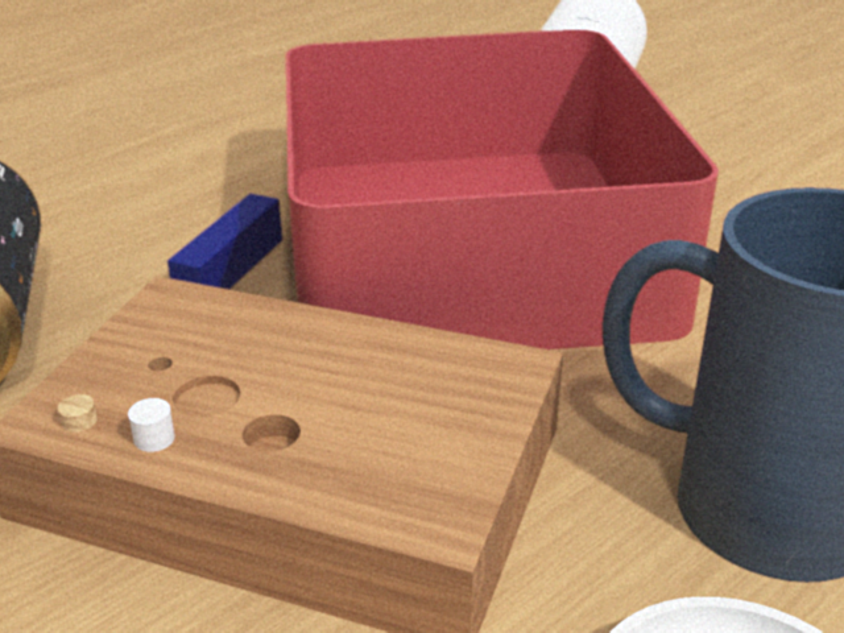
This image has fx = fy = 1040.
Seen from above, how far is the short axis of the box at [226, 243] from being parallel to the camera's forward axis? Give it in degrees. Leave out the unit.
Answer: 67
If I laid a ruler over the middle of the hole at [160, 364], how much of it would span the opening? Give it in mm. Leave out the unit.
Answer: 9
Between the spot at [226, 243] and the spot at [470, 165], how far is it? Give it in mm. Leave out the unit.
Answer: 184
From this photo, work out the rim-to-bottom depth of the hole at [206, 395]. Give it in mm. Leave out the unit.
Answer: 4
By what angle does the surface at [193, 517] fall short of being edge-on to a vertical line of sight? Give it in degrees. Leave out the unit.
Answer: 0
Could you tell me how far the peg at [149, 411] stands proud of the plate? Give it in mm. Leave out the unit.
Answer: 12
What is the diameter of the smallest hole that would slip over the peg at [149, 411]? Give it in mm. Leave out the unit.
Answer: 14
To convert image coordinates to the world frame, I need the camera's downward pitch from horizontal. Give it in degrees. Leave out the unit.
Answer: 33
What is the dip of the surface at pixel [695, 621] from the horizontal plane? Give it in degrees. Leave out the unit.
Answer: 72
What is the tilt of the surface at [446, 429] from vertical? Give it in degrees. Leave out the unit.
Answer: 90
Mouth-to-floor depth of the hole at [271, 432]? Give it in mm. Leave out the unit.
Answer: 10
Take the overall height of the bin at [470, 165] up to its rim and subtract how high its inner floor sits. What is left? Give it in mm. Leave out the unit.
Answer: 75
